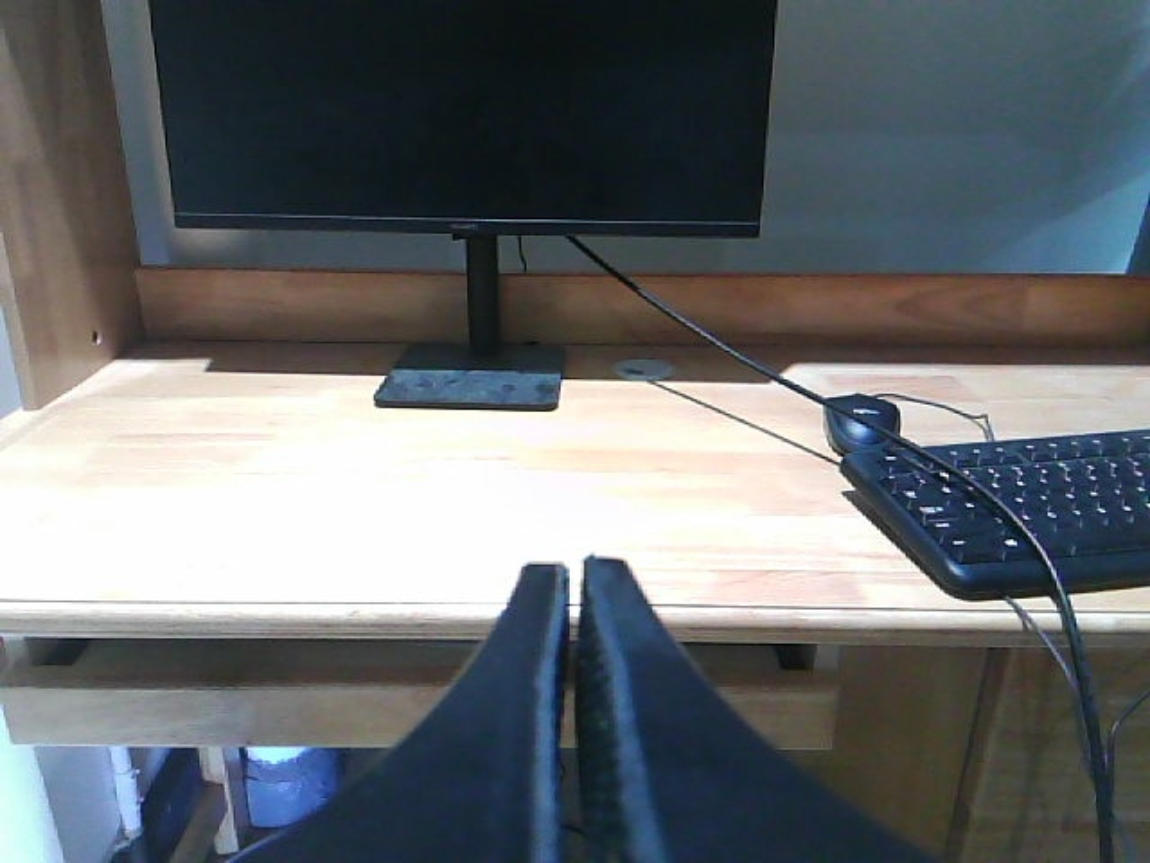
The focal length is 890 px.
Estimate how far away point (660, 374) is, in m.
0.911
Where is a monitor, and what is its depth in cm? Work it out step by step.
Position in the image: (466, 110)
Opposite edges: (175, 204), (760, 204)
Size in pixels = 760 - 175 = 585 px
True size ≈ 52.8 cm
Distance from the camera = focal length × true size / size in pixels = 890 × 52.8 / 585 = 80.3 cm
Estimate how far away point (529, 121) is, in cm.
79.1
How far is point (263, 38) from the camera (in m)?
0.764
